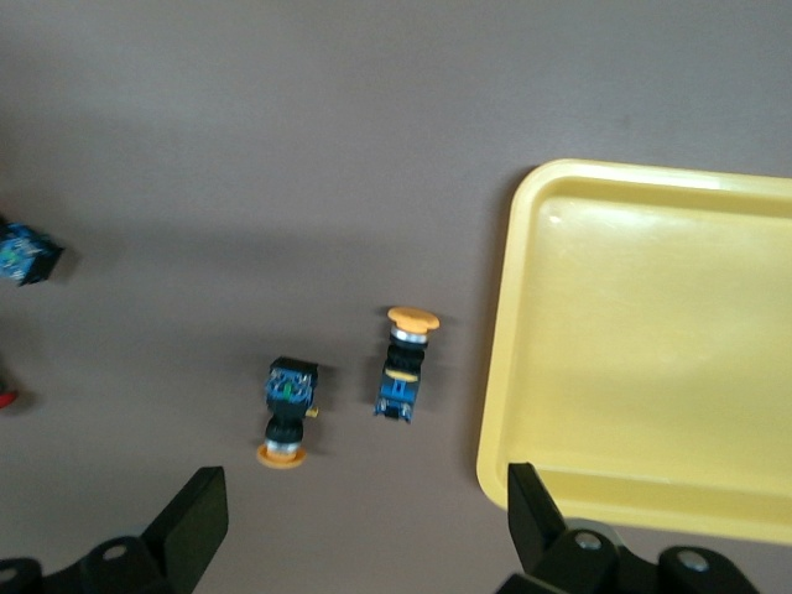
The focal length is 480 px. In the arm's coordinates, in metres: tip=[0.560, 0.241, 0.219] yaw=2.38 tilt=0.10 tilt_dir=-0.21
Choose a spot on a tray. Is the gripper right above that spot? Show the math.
Tray: pixel (645, 345)
Where the gripper would land: (402, 338)
Offset right in the image ≈ 0.185 m
Offset up in the image ≈ -0.011 m
Image right, in the arm's axes = (cos(yaw), sin(yaw)) = (cos(2.38), sin(2.38)) = (-0.724, 0.690)
Image up, in the arm's axes = (-sin(yaw), cos(yaw)) = (-0.690, -0.724)
Move = offset right × image right + offset up × image up = 0.185 × (-0.724, 0.690) + (-0.011) × (-0.690, -0.724) = (-0.126, 0.136) m
New position = tip + move = (0.560, 0.241) + (-0.126, 0.136) = (0.434, 0.377) m
Distance to move = √((-0.126)² + 0.136²) = 0.185 m
Lined up (within 0.02 m)? 0.185 ≥ 0.02, so no
